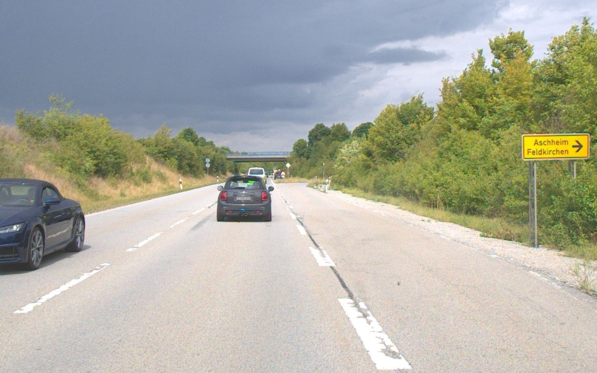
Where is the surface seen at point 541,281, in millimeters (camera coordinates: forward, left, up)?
(9867, -3519, -1312)

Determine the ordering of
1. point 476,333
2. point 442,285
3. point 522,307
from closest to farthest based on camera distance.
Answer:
point 476,333, point 522,307, point 442,285

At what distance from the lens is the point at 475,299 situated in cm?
843

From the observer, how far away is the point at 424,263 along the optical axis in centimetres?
1182

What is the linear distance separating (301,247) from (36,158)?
30.2m

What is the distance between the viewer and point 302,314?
753cm

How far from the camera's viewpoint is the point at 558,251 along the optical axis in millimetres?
16095

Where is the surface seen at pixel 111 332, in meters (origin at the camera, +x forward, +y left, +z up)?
(6.71, 1.82, -1.35)

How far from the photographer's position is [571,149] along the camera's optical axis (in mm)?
16541

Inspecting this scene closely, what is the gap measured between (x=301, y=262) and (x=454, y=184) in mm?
18551

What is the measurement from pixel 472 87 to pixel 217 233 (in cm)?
2324

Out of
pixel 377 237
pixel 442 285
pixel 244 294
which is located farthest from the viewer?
pixel 377 237

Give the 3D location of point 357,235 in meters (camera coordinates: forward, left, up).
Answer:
(17.48, -1.51, -1.18)

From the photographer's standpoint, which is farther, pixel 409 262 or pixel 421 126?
pixel 421 126

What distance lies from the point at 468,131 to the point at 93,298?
30782 millimetres

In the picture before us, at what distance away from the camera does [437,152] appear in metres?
34.9

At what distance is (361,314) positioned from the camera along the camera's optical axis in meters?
7.58

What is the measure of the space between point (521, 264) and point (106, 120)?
174ft

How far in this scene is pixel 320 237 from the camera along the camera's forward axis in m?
16.8

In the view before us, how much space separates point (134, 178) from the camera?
5807cm

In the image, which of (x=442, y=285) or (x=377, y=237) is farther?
(x=377, y=237)

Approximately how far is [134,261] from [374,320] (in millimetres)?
6146

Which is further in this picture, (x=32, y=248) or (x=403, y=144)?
(x=403, y=144)
